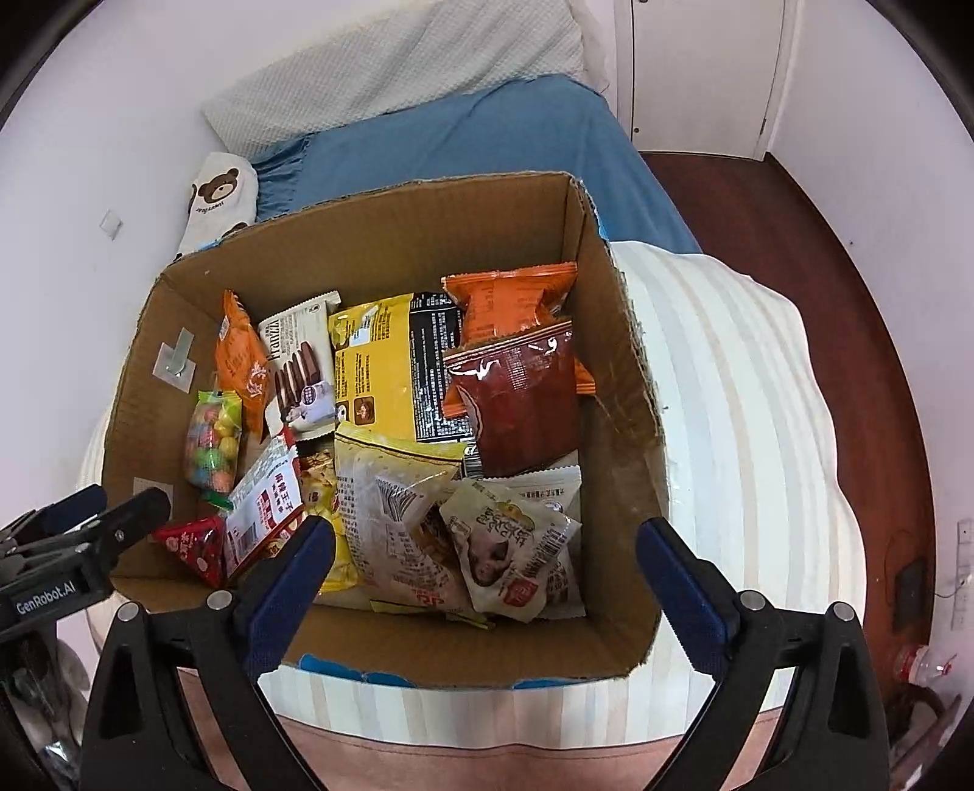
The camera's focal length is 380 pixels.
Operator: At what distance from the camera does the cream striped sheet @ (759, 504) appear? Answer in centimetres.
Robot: 22.9
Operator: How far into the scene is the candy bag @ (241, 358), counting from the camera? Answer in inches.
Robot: 10.2
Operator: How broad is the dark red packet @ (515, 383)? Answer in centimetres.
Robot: 6.5
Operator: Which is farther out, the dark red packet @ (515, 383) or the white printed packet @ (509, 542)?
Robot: dark red packet
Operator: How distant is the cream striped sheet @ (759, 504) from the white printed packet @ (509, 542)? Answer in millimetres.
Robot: 206
